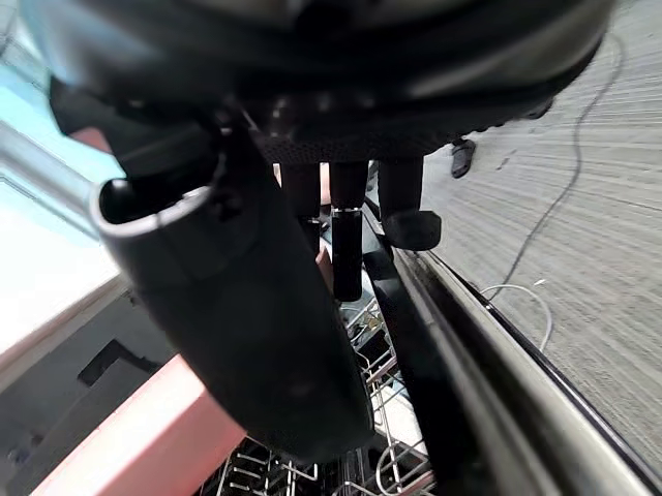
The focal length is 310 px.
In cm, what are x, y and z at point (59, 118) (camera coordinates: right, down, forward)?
(-4.4, -2.1, 4.9)

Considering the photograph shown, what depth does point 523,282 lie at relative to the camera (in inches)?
30.52

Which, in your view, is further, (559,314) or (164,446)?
(559,314)

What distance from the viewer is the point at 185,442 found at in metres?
0.133

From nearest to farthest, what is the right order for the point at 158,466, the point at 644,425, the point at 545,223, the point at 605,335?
the point at 158,466 → the point at 644,425 → the point at 605,335 → the point at 545,223

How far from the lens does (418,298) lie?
76mm

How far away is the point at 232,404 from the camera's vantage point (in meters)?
0.064

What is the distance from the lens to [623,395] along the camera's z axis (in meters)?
0.487

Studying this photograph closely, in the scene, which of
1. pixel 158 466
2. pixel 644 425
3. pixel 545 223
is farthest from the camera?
pixel 545 223

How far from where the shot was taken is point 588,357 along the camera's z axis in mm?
561

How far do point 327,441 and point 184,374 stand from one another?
9.8cm

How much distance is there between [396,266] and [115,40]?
3.01 inches

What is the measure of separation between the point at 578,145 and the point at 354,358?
1.162 meters

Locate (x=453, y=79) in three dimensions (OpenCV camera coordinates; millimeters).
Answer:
(19, -28, 50)

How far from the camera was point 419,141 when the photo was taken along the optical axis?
0.219 ft

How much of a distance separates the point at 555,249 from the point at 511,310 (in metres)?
0.186

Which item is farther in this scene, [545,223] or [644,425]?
[545,223]

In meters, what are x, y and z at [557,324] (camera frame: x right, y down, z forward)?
(0.460, 0.151, 0.642)

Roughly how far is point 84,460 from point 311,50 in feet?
0.620

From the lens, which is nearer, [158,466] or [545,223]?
[158,466]

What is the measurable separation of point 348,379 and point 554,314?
0.756m

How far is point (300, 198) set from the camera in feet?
0.416

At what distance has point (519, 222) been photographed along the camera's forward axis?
920 millimetres
